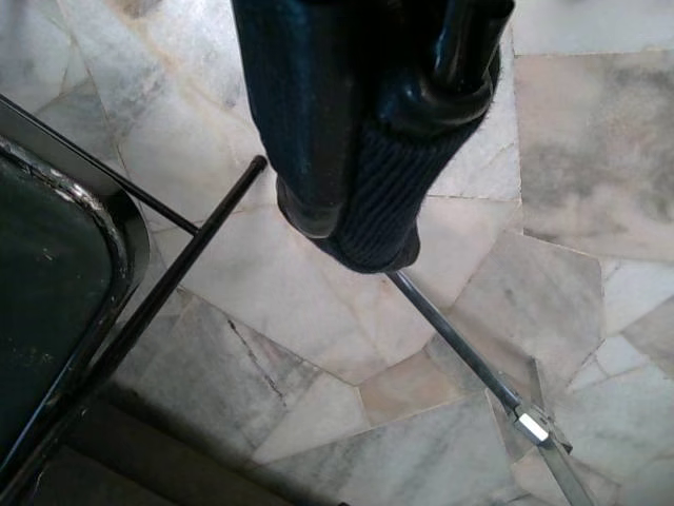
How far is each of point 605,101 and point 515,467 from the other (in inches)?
29.35

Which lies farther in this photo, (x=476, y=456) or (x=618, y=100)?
(x=476, y=456)

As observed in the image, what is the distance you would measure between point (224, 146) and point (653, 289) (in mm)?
804

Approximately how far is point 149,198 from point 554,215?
63.6 cm

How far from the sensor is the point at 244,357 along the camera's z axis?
2.609ft

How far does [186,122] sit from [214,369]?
44.7cm

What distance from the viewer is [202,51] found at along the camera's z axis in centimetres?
61.6

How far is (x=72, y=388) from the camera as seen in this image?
0.38m

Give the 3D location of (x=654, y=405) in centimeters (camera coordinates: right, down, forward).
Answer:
(65.2, 30.5, 86.7)

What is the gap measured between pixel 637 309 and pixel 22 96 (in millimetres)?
1102

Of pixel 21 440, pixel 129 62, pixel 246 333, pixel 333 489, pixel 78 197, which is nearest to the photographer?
pixel 78 197

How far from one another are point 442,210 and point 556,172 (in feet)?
0.64

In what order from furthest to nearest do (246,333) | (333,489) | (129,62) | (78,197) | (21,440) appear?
(333,489)
(246,333)
(129,62)
(21,440)
(78,197)

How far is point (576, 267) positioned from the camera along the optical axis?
754 millimetres

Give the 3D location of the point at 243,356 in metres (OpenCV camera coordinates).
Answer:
(-0.180, 0.186, 0.794)

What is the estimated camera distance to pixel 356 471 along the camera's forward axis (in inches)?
35.41

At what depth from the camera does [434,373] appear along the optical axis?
821mm

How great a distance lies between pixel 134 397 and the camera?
81.4cm

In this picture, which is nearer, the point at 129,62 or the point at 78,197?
the point at 78,197

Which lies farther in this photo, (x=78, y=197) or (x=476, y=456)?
(x=476, y=456)

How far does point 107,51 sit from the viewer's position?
0.61 m

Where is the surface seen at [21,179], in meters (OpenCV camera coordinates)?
(-0.212, -0.052, 0.278)

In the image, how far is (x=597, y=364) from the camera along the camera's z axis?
82.7cm
